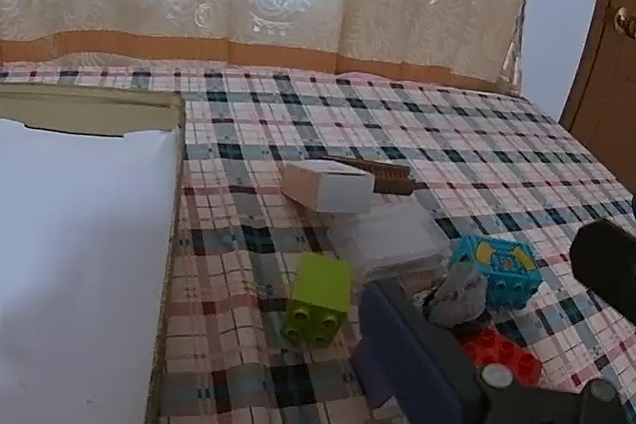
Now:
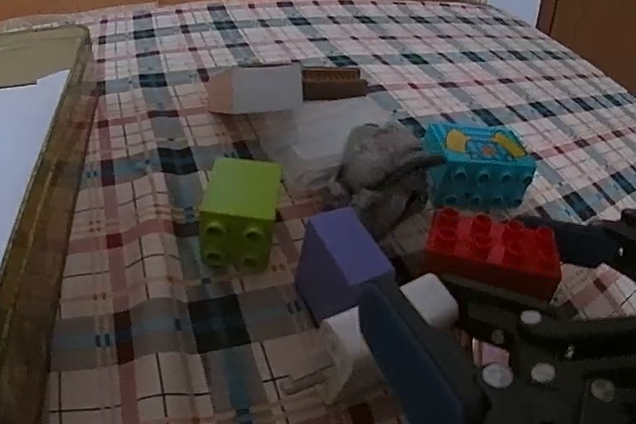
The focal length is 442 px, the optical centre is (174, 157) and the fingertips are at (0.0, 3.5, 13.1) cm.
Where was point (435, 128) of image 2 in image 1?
[468, 238]
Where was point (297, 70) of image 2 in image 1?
[370, 177]
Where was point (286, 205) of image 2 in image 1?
[350, 296]
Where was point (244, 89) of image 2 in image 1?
[328, 192]
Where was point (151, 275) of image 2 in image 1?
[243, 343]
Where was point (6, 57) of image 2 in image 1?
[96, 107]
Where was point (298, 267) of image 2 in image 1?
[354, 347]
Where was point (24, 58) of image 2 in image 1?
[114, 112]
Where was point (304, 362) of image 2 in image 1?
[354, 420]
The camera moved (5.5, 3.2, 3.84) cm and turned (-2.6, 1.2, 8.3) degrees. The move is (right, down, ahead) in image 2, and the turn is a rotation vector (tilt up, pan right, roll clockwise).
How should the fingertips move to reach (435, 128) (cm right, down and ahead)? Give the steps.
Same point in image 1: (468, 238)
Lens distortion: too large to triangulate
Depth ~ 21.8 cm
Right of the camera ~ 14.8 cm
Down from the camera ~ -1.6 cm
From the fingertips = (right, down, depth) - fingertips = (14.8, -1.6, 21.8) - (0.0, 3.5, 13.1) = (14.8, -5.1, 8.7) cm
Between the fingers? no
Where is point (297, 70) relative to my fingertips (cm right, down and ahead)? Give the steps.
Same point in image 1: (370, 177)
Lens distortion: too large to triangulate
Depth ~ 22.7 cm
Right of the camera ~ 6.6 cm
Down from the camera ~ -4.6 cm
From the fingertips = (right, down, depth) - fingertips = (6.6, -4.6, 22.7) - (0.0, 3.5, 13.1) = (6.6, -8.1, 9.6) cm
Between the fingers? no
